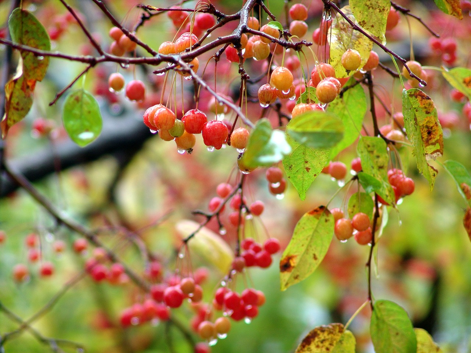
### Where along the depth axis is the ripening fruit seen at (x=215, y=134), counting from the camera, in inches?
10.3

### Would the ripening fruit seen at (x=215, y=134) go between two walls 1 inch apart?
Yes

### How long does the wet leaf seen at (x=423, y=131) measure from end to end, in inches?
1.8

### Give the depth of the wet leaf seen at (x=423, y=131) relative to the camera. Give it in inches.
10.8

